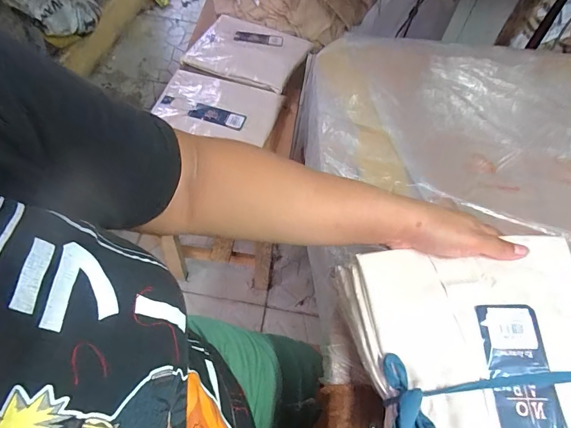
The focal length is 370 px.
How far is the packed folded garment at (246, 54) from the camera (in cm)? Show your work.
Opposite edges: (181, 64), (312, 45)
Real size ≈ 31.9 cm
Size in the image = √((312 − 181)² + (64 − 45)²) = 132 px
Distance from the camera = focal length × real size ÷ size in the image = 370 × 31.9 ÷ 132 = 89.4 cm
